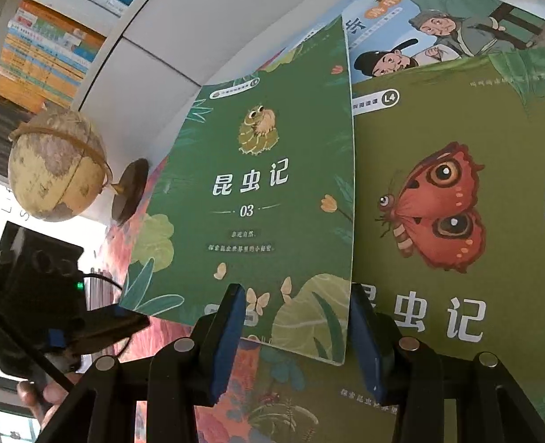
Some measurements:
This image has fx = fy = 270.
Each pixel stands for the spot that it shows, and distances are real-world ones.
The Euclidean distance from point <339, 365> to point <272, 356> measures 5.3 centimeters.
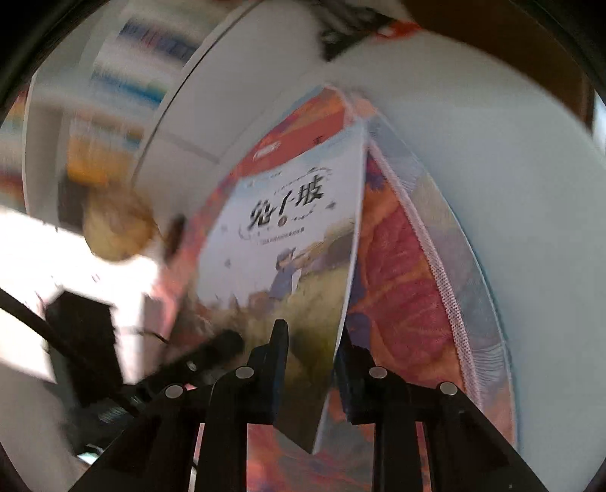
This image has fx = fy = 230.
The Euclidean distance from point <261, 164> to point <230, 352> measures 23.1 centimeters.
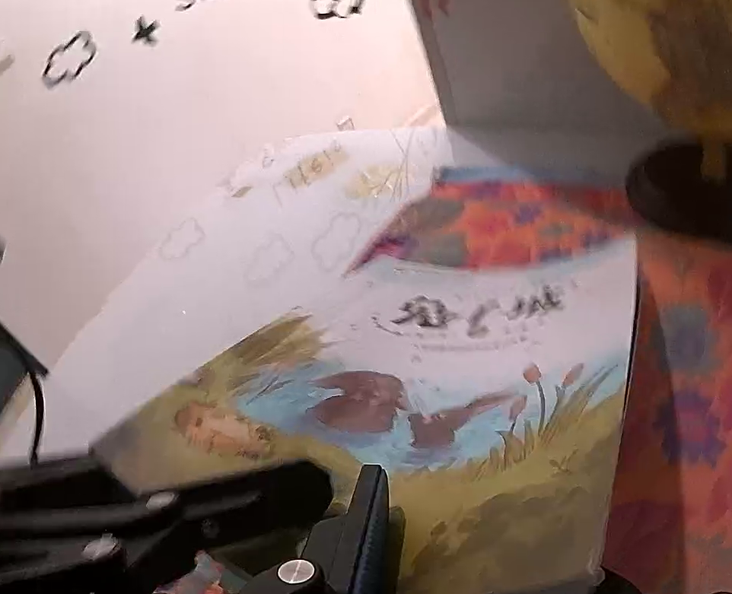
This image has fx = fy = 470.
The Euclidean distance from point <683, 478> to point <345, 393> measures 15.0 centimeters.
